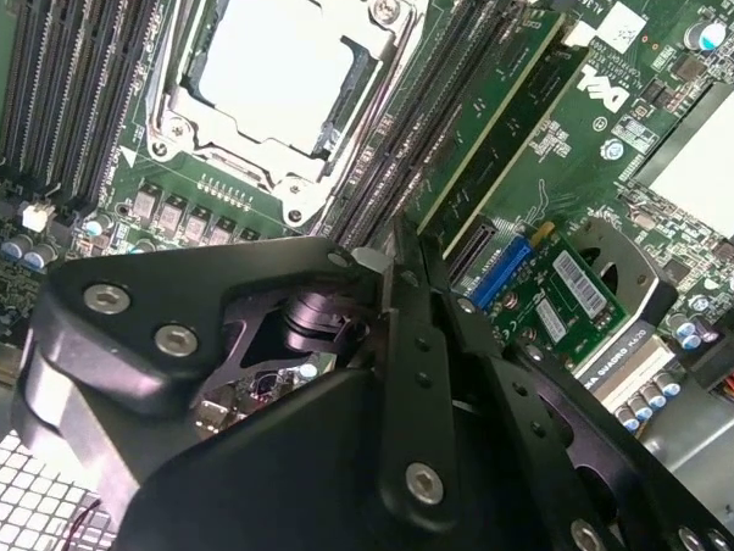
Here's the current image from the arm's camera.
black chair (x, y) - black chair not visible
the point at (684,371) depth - 23.0 cm
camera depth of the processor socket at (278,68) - 16.0 cm
